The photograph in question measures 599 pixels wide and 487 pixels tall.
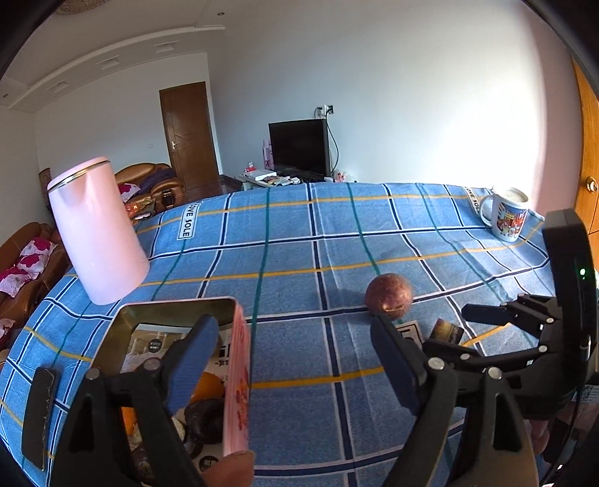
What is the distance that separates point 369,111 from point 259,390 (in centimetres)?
157.1

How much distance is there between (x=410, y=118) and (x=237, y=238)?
49.13 inches

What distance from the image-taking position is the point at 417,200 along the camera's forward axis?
0.40m

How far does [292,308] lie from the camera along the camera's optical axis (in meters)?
0.25

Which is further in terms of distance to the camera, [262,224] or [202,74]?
[202,74]

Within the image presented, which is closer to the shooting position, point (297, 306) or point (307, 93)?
point (297, 306)

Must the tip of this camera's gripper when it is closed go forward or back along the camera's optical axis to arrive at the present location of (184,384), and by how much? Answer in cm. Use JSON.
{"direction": "back", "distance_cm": 6.1}

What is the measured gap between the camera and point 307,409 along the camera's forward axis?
0.497 ft

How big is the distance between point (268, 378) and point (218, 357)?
55mm

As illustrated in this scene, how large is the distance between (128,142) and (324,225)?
418.0 cm

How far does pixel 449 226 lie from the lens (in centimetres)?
36.9

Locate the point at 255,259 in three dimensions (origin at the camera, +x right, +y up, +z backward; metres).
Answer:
(-0.056, -0.005, -0.340)

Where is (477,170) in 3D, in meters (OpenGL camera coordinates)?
(0.942, 0.438, -0.820)

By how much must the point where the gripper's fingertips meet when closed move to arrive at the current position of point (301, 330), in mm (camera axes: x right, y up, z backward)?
(8, -41, -92)

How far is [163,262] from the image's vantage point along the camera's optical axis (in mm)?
358

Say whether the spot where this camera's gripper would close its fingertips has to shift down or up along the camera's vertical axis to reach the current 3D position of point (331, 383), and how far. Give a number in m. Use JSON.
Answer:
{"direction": "down", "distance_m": 0.072}

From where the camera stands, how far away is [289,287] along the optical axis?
0.921ft

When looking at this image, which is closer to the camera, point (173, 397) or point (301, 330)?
point (173, 397)

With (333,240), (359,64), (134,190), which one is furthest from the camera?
(134,190)

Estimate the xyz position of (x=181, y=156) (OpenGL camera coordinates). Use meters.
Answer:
(-2.056, 1.835, -3.548)

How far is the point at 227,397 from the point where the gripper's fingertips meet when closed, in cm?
7.1

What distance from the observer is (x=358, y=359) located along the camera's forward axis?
0.610 ft

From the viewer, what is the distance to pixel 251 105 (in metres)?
2.35

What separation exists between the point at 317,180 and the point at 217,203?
133.7 cm

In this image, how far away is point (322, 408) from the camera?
0.497ft

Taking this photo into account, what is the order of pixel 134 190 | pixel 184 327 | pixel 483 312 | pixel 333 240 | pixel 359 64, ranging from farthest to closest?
pixel 134 190
pixel 359 64
pixel 333 240
pixel 184 327
pixel 483 312

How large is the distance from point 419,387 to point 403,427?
0.12 meters
